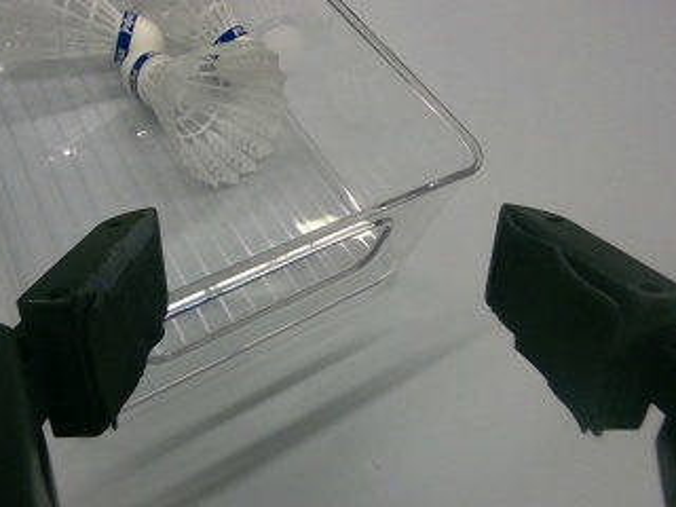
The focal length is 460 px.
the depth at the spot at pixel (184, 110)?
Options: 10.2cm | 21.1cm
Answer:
21.1cm
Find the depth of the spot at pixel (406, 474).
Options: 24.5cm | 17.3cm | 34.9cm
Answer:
17.3cm
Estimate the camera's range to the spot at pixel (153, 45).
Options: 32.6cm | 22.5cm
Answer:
22.5cm
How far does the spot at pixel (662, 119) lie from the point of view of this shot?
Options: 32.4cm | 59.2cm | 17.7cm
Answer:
32.4cm
